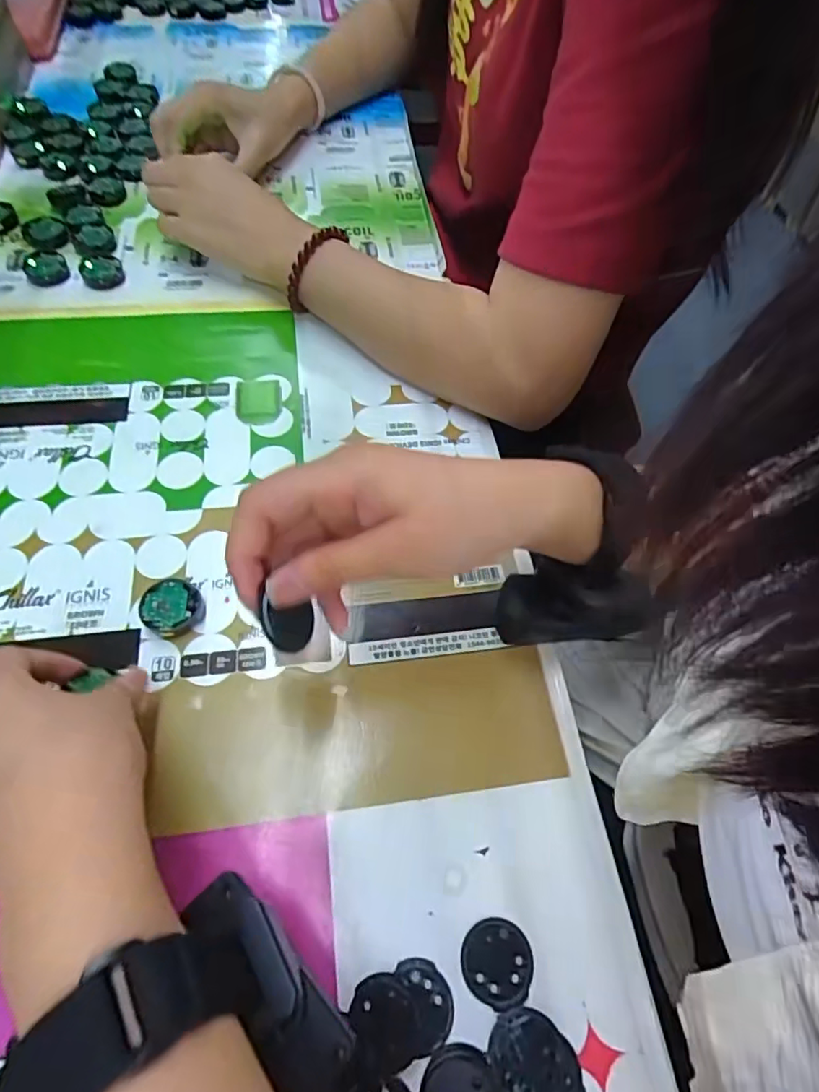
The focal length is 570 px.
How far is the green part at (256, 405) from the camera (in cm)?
38.6
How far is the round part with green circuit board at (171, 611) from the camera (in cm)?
30.3
